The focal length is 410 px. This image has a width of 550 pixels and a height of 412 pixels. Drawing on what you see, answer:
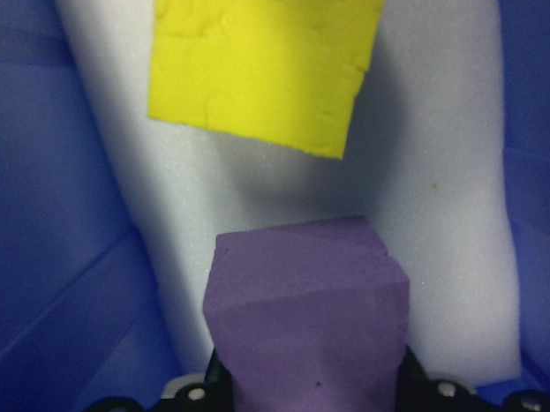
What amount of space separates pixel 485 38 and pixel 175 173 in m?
0.14

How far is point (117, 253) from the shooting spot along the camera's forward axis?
0.17 m

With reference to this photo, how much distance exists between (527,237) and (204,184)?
14.1cm

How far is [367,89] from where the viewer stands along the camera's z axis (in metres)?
0.17

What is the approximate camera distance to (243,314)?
0.372ft

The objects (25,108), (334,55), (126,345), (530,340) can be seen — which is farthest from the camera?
(530,340)

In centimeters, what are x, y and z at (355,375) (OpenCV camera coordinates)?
(2.4, 5.0, 12.0)

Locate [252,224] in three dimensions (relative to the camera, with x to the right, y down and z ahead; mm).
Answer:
(-10, 8, 187)

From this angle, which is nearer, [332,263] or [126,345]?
[332,263]

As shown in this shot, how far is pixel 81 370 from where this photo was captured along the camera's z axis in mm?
136

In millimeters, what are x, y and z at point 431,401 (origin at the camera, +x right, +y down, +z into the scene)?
(39, 50, 103)

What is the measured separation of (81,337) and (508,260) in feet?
0.60

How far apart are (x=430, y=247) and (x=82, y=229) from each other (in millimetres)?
148

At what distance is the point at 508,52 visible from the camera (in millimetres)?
158

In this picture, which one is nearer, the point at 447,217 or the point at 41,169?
the point at 41,169

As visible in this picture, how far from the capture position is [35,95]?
143mm

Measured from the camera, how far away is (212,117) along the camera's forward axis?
11.7cm

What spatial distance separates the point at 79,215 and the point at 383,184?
12.5 cm

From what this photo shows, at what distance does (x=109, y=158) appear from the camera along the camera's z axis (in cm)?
18.0

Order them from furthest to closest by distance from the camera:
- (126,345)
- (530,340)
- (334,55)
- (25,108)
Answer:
(530,340) → (126,345) → (25,108) → (334,55)

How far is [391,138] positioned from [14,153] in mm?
140

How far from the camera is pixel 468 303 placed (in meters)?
0.20

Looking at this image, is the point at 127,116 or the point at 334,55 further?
the point at 127,116
